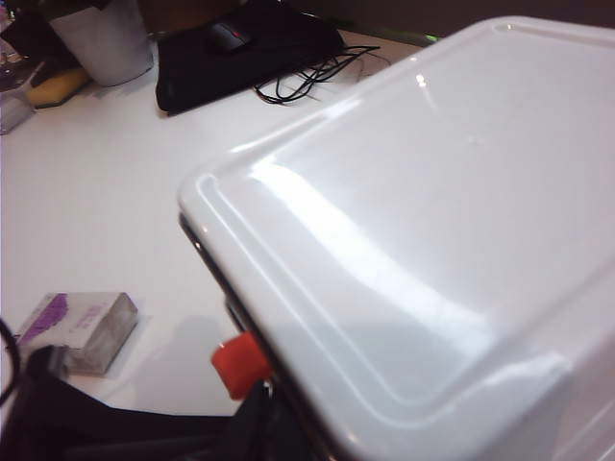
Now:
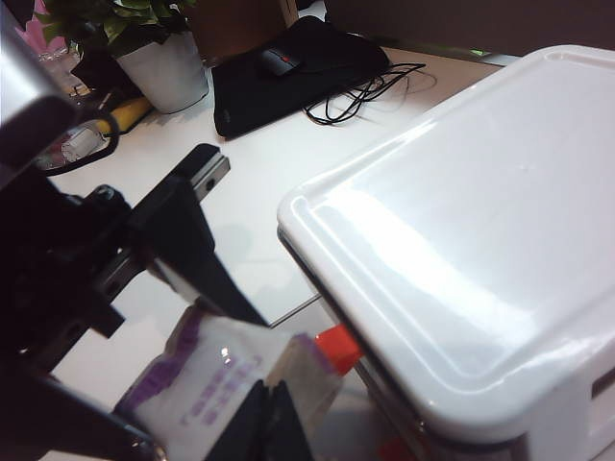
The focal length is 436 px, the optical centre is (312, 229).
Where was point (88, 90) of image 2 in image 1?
[20, 58]
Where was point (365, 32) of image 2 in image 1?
[320, 13]
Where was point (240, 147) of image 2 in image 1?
[181, 123]
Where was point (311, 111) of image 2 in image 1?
[261, 90]
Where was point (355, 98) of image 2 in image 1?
[307, 78]
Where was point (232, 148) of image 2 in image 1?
[172, 124]
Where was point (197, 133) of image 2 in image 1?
[137, 107]
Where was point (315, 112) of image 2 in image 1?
[265, 91]
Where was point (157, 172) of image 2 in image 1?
[90, 147]
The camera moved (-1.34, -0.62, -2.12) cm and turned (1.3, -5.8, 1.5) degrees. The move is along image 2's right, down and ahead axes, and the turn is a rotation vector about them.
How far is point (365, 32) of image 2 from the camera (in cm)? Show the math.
Same point in image 1: (320, 13)
Lens distortion: small
With the camera's turn undone = (320, 13) rotated by (-1.3, 5.8, -1.5) degrees = (359, 23)
Parallax in y = 23 − 32 = -9 px, too small to triangulate
Depth by eye ≈ 74.9 cm
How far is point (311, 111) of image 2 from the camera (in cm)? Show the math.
Same point in image 1: (261, 90)
Lens distortion: small
With the camera's turn undone = (261, 90) rotated by (-1.3, 5.8, -1.5) degrees = (302, 103)
Parallax in x = 302 − 311 = -9 px, too small to triangulate
Depth by eye ≈ 64.2 cm
